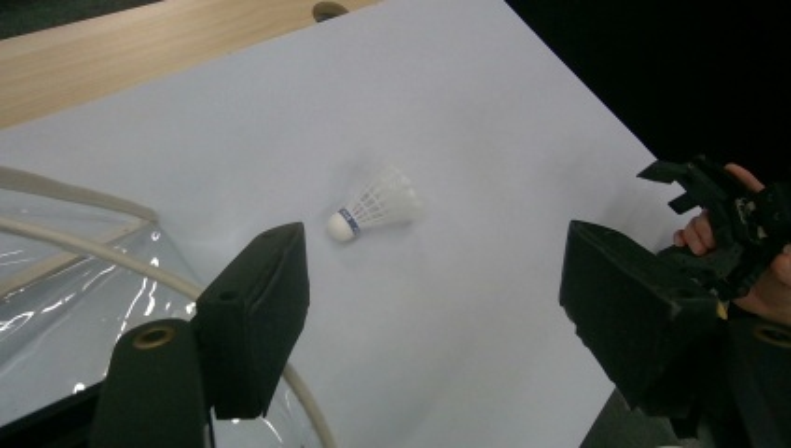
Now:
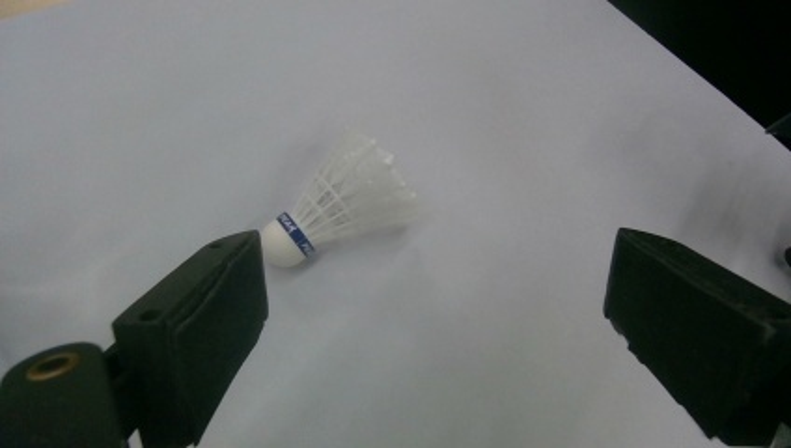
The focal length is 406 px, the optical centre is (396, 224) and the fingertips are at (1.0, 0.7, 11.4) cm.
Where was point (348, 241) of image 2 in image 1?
[376, 227]
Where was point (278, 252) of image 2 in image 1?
[340, 231]
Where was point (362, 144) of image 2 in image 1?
[393, 172]
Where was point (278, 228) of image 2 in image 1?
[340, 217]
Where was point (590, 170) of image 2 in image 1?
[537, 190]
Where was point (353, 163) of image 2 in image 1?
[387, 183]
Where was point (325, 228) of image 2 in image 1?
[367, 219]
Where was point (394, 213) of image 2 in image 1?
[408, 213]
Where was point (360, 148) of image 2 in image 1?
[391, 174]
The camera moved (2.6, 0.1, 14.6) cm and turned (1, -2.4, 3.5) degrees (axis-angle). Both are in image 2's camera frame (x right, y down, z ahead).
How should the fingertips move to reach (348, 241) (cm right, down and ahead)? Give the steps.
Same point in image 1: (376, 227)
Lens distortion: small
With the camera's turn undone = (376, 227) rotated by (-1, 2.4, -3.5) degrees = (393, 235)
Shift in x = 393 − 348 = 45 px
Pixels from centre = 393 − 396 = -3 px
Depth = (focal length × move right − pixels from centre × move ahead) ÷ shift = (406 × 2.6 − (-3) × 14.6) ÷ 45 = (1055.6 − (-43.8)) ÷ 45 = 1099.4 ÷ 45 = 24.4 cm
Right of the camera = (x − centre x) × depth ÷ focal length = (348 − 396) × 24.4 ÷ 406 = -2.9 cm
Down from the camera = (y − centre y) × depth ÷ focal length = (241 − 224) × 24.4 ÷ 406 = 1.0 cm
From the fingertips = (right, down, depth) − fingertips = (-2.9, 1.0, 24.4) − (1.0, 0.7, 11.4) = (-3.9, 0.3, 13.0) cm
Between the fingers? no
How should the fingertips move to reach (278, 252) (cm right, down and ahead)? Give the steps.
Same point in image 1: (340, 231)
Lens distortion: small
With the camera's turn undone = (340, 231) rotated by (-1, 2.4, -3.5) degrees = (358, 241)
Shift in x = 358 − 278 = 80 px
Pixels from centre = 358 − 396 = -38 px
Depth = (focal length × move right − pixels from centre × move ahead) ÷ shift = (406 × 2.6 − (-38) × 14.6) ÷ 80 = (1055.6 − (-554.8)) ÷ 80 = 1610.4 ÷ 80 = 20.1 cm
Right of the camera = (x − centre x) × depth ÷ focal length = (278 − 396) × 20.1 ÷ 406 = -5.8 cm
Down from the camera = (y − centre y) × depth ÷ focal length = (252 − 224) × 20.1 ÷ 406 = 1.4 cm
From the fingertips = (right, down, depth) − fingertips = (-5.8, 1.4, 20.1) − (1.0, 0.7, 11.4) = (-6.8, 0.7, 8.7) cm
Between the fingers? no
